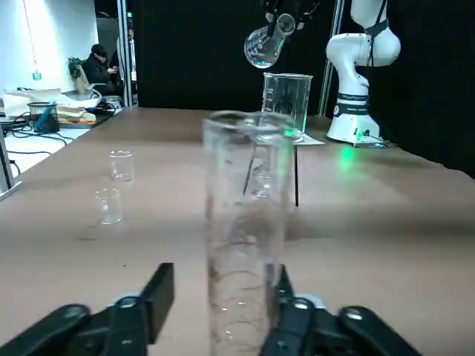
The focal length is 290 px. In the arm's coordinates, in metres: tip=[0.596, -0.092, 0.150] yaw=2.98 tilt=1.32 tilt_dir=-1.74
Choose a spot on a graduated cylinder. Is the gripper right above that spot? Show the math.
Graduated cylinder: pixel (245, 192)
Where the gripper would land: (223, 275)
Offset right in the picture ≈ 0.009 m
Offset up in the picture ≈ -0.018 m (measured parallel to the ground, though from here the point appears above the landing spot)
Picture right, in the arm's axes = (cos(yaw), sin(yaw)) = (cos(2.98), sin(2.98)) = (-0.987, 0.161)
Picture up, in the arm's axes = (-sin(yaw), cos(yaw)) = (-0.161, -0.987)
Move = offset right × picture right + offset up × picture up = 0.009 × (-0.987, 0.161) + (-0.018) × (-0.161, -0.987) = (-0.006, 0.019) m
New position = tip + move = (0.596, -0.092) + (-0.006, 0.019) = (0.590, -0.073) m
Distance to move = √((-0.006)² + 0.019²) = 0.01992 m
Lined up (within 0.02 m)? 0.01992 < 0.02, so yes
